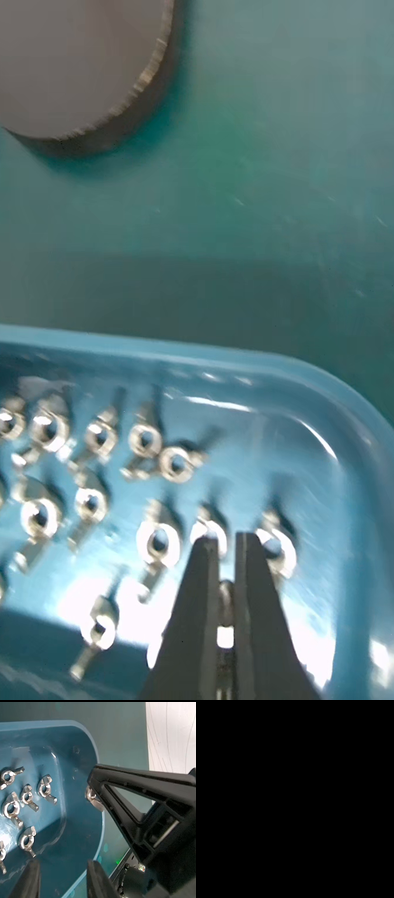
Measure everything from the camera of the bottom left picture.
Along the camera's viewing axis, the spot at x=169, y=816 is 13.7 centimeters out.
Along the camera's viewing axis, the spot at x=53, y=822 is 23.8 centimeters out.
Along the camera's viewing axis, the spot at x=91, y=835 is 23.6 centimeters out.
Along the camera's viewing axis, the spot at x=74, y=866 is 21.6 centimeters out.
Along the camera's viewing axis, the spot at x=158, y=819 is 14.2 centimeters out.
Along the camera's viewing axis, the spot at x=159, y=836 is 14.1 centimeters out.
